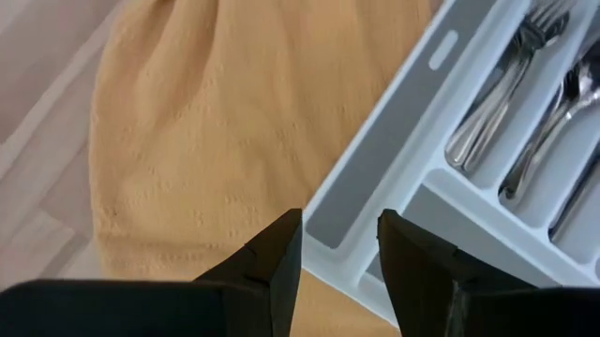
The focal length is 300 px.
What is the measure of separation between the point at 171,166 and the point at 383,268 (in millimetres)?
193

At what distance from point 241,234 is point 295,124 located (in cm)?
10.3

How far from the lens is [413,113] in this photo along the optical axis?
0.28m

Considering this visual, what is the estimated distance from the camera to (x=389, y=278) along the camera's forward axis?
0.09 m

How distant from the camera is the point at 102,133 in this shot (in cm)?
23.1

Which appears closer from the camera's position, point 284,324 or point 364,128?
point 284,324

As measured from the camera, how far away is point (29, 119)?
0.768 feet

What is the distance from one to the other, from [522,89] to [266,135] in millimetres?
231

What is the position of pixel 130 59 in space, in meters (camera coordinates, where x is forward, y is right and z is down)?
(0.226, -0.129, -0.085)

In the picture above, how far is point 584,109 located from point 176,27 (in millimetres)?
363

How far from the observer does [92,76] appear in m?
0.24

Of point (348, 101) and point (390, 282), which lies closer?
point (390, 282)

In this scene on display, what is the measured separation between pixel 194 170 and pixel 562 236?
0.35 m

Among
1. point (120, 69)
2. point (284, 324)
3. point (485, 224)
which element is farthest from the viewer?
point (485, 224)

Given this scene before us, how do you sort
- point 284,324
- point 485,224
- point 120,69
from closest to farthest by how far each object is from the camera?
point 284,324 → point 120,69 → point 485,224

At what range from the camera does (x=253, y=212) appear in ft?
0.83

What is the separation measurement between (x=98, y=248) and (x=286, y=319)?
220 millimetres

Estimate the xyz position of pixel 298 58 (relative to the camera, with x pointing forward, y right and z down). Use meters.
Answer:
(0.254, -0.003, -0.095)

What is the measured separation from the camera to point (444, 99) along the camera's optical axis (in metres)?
0.27

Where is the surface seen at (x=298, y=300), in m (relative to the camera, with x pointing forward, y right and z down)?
(0.253, -0.003, 0.108)

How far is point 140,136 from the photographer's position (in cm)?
23.7

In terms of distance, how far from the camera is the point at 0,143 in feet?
0.76

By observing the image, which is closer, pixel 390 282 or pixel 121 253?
pixel 390 282
